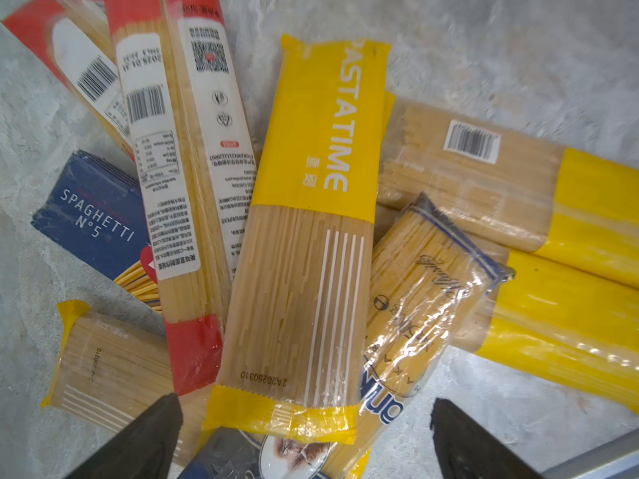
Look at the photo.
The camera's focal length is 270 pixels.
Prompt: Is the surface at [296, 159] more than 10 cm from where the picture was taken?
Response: Yes.

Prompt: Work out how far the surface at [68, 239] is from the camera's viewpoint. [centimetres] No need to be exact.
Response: I'd estimate 20 cm.

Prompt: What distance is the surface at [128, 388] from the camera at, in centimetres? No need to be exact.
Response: Estimated at 20 cm.

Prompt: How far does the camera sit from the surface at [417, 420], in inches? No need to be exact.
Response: Estimated at 8 in.

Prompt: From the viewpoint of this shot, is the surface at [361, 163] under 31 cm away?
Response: Yes.

